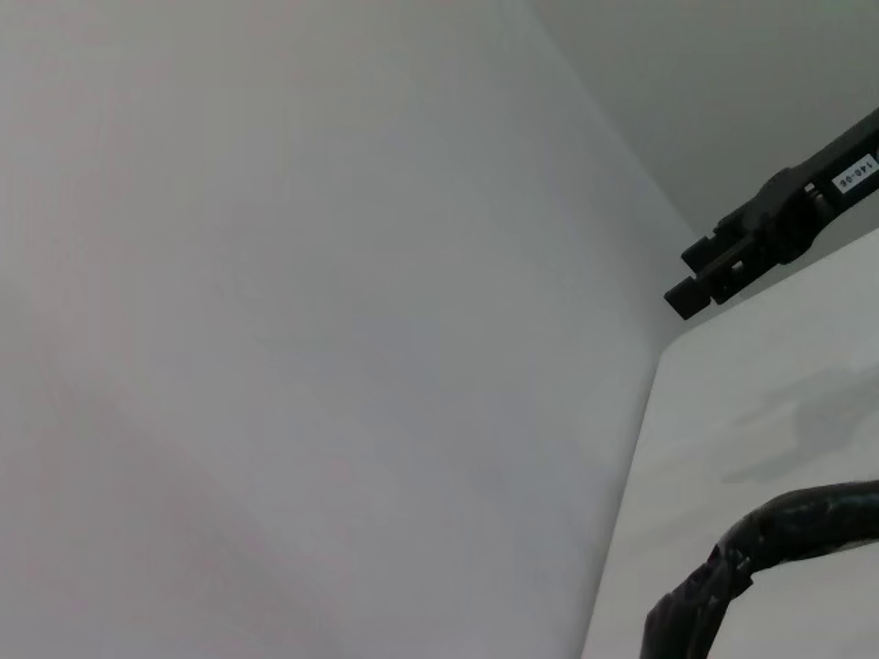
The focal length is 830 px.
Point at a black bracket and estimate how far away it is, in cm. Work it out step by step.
Pixel: (767, 232)
Edges: (759, 190), (808, 247)
Span in pixels = sqrt((808 - 759)**2 + (247 - 190)**2) = 75 px
Physical span ~ 4.4 cm
Depth = focal length * physical span / span in pixels = 830 * 4.4 / 75 = 48.7 cm
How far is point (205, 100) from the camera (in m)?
0.477
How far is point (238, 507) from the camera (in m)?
0.381
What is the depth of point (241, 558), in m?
0.371
